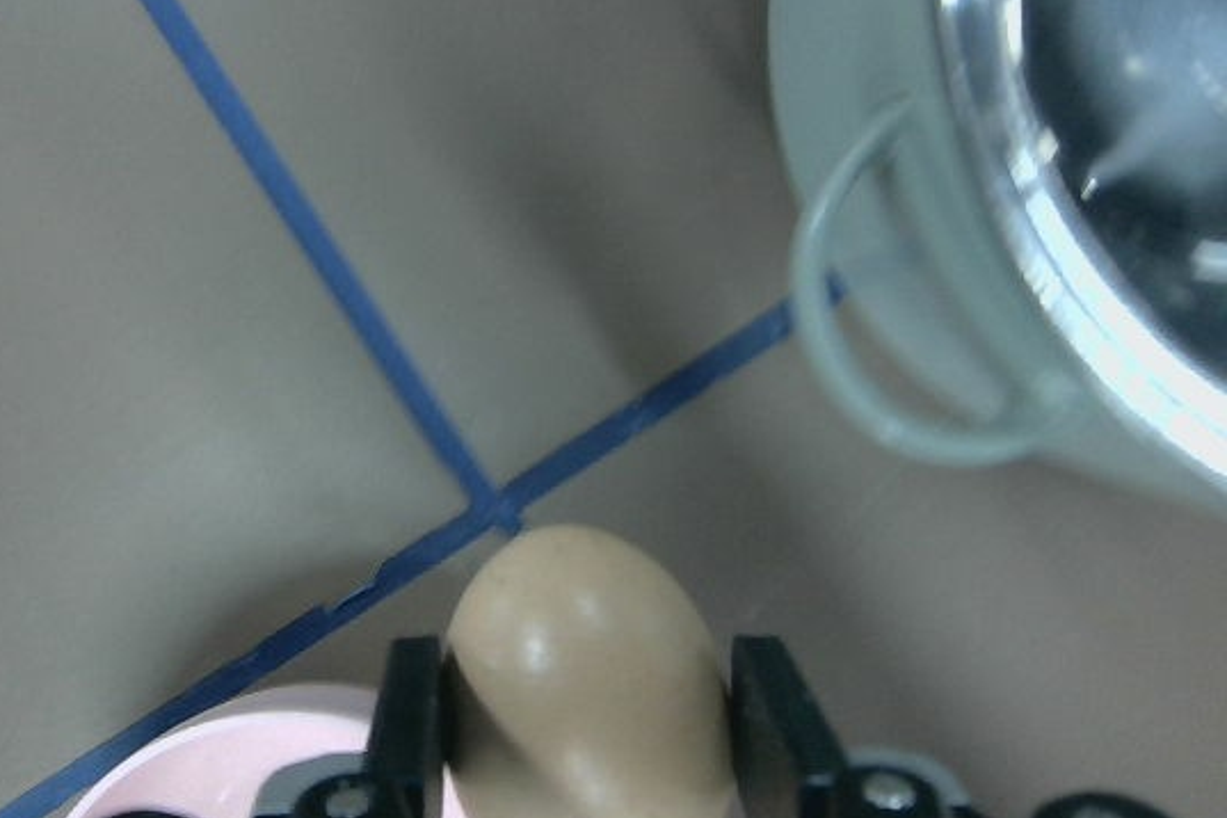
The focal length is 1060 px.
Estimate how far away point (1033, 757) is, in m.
0.339
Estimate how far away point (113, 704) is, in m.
0.348
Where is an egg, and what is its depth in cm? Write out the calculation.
Position in the image: (590, 755)
Endpoints: (454, 701), (726, 696)
Span in pixels = √((726 − 454)² + (701 − 696)²) = 272 px
Actual span ≈ 3.9 cm
Depth = focal length × actual span / span in pixels = 1060 × 3.9 / 272 = 15.2 cm
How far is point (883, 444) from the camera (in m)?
0.334
